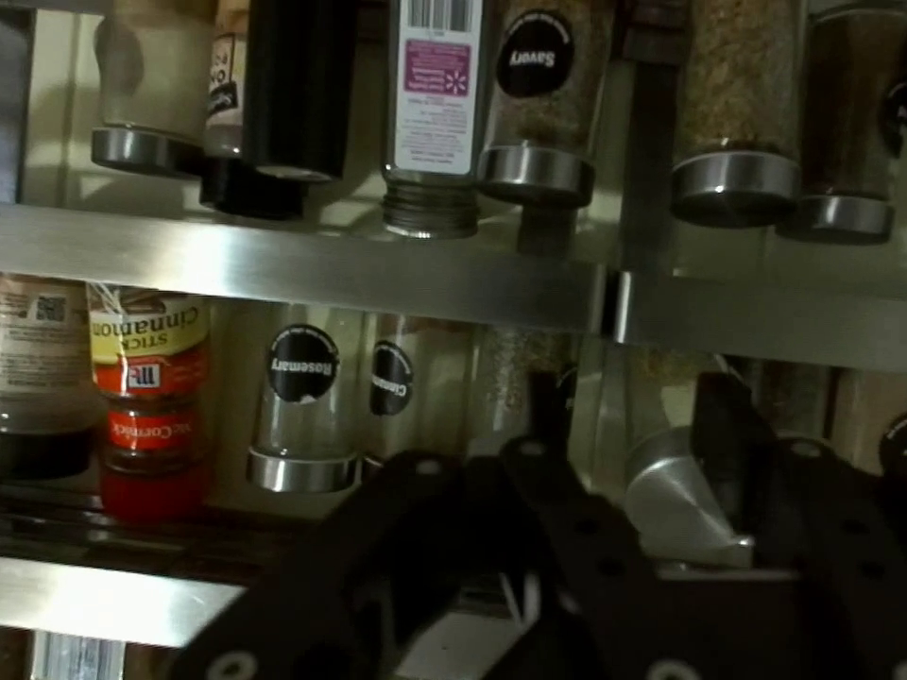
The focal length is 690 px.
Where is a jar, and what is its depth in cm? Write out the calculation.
Pixel: (737, 171)
Edge pixels: (678, 110), (800, 115)
Apparent span = √((800 - 678)² + (115 - 110)²) = 122 px
Physical span ≈ 4.0 cm
Depth = focal length · physical span / apparent span = 690 · 4.0 / 122 = 22.6 cm
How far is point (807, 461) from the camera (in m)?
0.122
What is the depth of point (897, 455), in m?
0.269
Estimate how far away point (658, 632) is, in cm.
7.4
